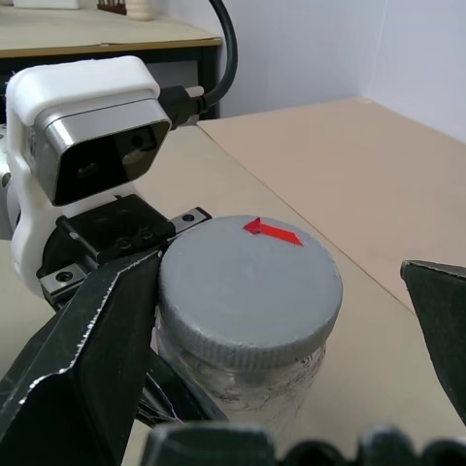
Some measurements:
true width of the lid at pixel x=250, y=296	4 centimetres.
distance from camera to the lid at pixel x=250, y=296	9 centimetres.
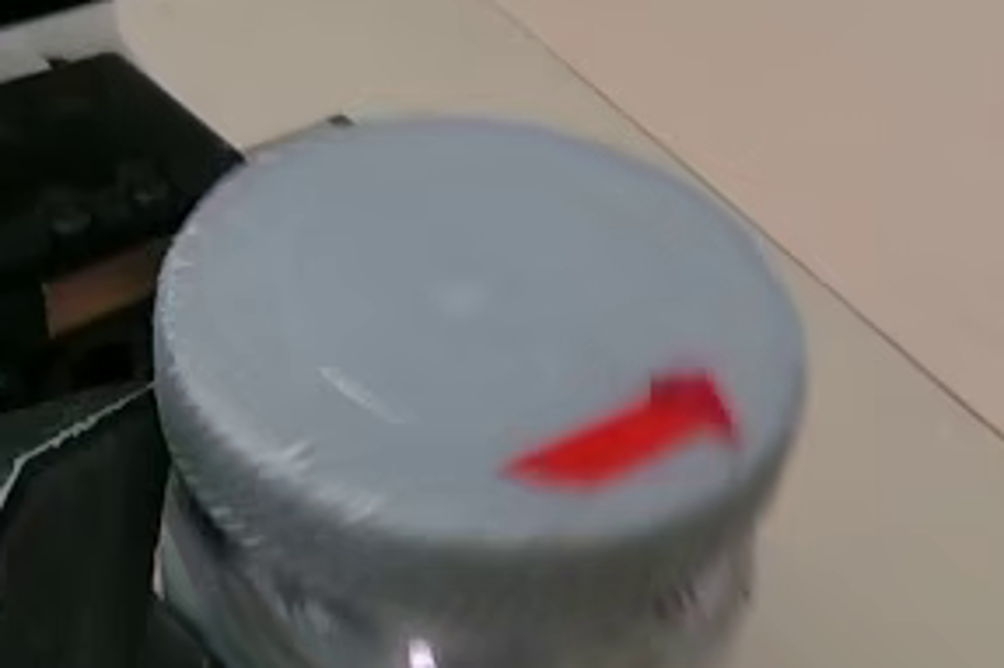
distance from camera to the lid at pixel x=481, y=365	10 centimetres.
